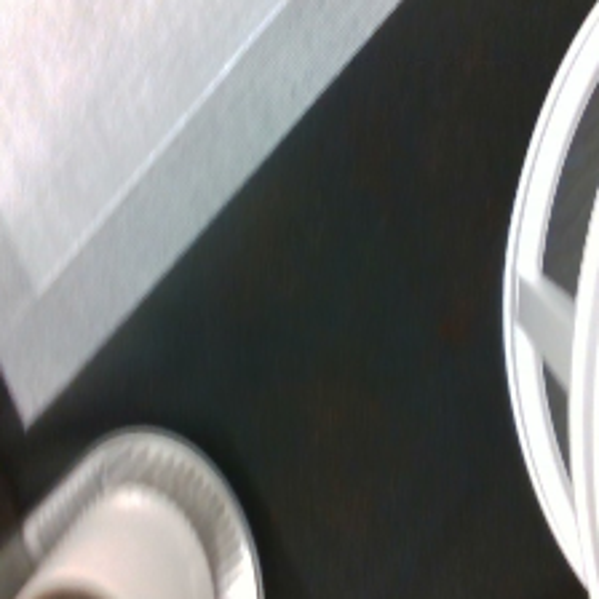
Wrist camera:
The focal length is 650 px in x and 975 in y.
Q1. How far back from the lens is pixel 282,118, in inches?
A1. ~16.2 inches

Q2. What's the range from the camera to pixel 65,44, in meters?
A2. ~0.422 meters

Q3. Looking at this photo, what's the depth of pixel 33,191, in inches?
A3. ~17.0 inches

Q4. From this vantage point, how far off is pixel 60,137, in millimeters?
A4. ~427 millimeters

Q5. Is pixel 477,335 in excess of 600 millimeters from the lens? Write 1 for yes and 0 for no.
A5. 0

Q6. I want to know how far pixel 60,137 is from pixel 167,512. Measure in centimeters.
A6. ~17.5 centimeters

